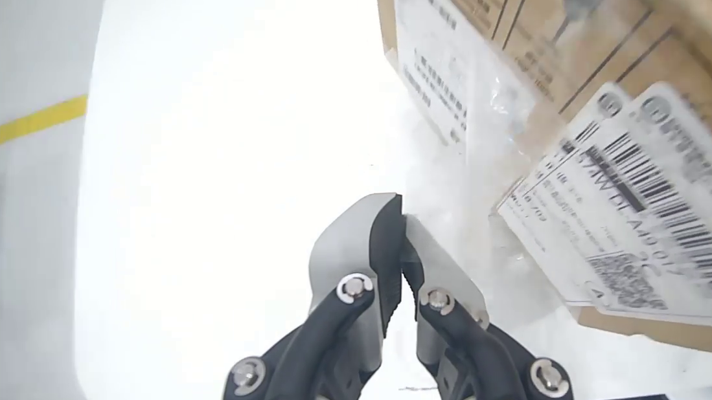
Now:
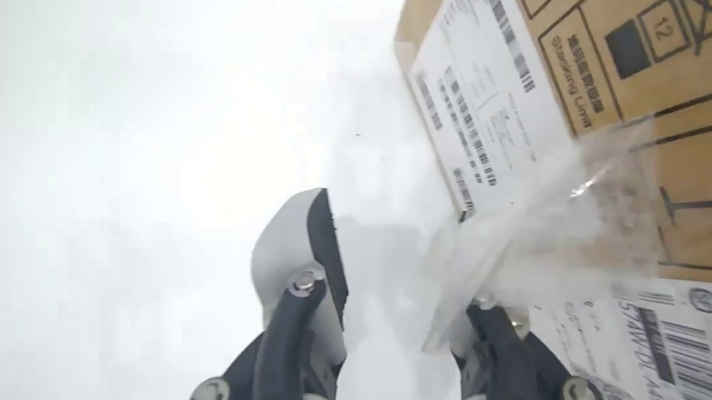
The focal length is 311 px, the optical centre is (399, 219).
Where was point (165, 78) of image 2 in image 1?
[265, 158]
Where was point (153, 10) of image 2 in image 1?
[256, 122]
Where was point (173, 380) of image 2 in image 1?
[279, 331]
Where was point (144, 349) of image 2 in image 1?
[263, 312]
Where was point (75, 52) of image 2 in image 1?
[222, 154]
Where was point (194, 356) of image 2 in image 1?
[290, 315]
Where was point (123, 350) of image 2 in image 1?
[253, 313]
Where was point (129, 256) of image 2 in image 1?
[254, 258]
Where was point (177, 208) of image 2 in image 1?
[276, 227]
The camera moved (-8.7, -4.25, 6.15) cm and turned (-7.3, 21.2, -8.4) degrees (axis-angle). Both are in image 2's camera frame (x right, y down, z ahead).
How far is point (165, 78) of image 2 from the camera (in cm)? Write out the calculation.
Match in image 1: (265, 158)
Lens distortion: too large to triangulate
Estimated depth ≈ 15.9 cm
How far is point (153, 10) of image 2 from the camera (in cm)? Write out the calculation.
Match in image 1: (256, 122)
Lens distortion: too large to triangulate
Estimated depth ≈ 15.7 cm
